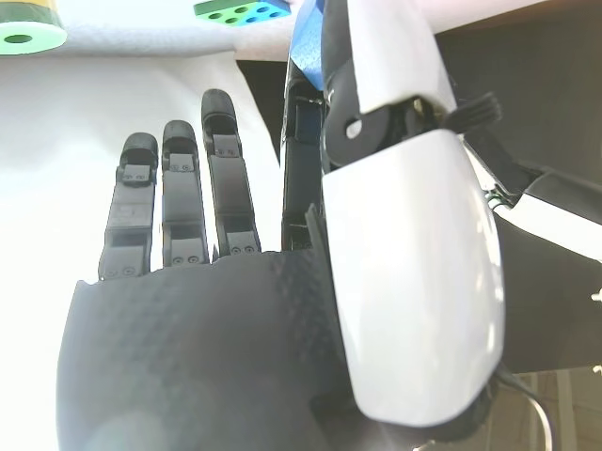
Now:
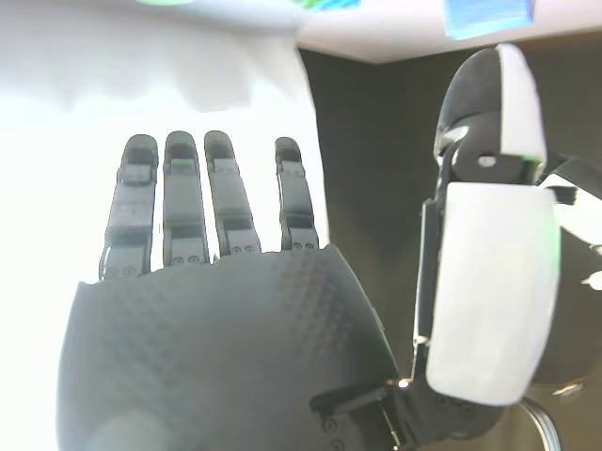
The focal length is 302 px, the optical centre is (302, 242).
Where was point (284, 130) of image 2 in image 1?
hidden
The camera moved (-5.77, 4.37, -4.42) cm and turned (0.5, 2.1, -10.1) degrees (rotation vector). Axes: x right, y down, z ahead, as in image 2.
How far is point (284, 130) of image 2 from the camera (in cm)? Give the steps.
Match in image 1: hidden, so can't triangulate
Estimated depth ~ 46.5 cm
